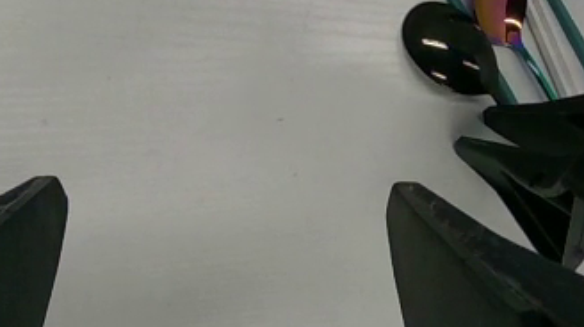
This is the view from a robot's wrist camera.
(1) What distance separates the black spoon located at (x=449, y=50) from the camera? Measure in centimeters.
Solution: 33.1 cm
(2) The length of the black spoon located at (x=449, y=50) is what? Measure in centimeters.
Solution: 5.4 cm
